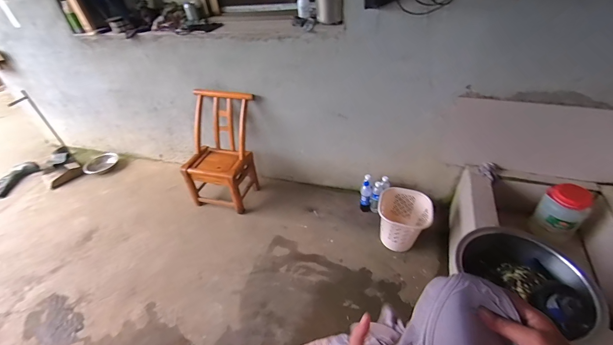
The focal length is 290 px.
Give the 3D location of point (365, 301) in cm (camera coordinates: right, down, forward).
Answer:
(29.6, 64.9, 148.1)

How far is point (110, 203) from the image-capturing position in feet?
7.06

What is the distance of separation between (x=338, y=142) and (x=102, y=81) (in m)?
1.80

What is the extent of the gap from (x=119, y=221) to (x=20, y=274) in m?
0.57

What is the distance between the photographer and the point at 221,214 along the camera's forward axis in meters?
1.94

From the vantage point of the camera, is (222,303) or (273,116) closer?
(222,303)

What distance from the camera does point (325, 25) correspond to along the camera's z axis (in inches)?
57.83

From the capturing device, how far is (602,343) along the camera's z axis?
995mm

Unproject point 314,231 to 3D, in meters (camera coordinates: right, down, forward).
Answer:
(0.053, 0.377, 1.869)

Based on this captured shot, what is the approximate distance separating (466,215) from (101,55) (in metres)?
2.54

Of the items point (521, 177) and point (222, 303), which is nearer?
point (222, 303)

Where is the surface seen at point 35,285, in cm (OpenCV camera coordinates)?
(-154.7, 64.4, 164.9)

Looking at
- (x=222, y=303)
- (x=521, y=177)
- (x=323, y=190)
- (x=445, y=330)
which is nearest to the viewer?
(x=445, y=330)

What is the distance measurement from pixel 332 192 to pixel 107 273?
1471mm

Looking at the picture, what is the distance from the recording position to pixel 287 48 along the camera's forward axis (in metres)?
1.60

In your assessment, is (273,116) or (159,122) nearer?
(273,116)

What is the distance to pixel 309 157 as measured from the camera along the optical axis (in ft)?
6.82

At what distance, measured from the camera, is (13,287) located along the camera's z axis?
1.65 m

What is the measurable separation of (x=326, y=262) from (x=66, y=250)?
5.411 ft

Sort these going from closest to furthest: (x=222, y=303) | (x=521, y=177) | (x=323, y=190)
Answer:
(x=222, y=303) < (x=521, y=177) < (x=323, y=190)

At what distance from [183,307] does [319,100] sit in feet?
4.47

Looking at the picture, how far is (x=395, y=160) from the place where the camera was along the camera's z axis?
75.49 inches

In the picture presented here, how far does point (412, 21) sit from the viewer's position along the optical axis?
132.4 centimetres
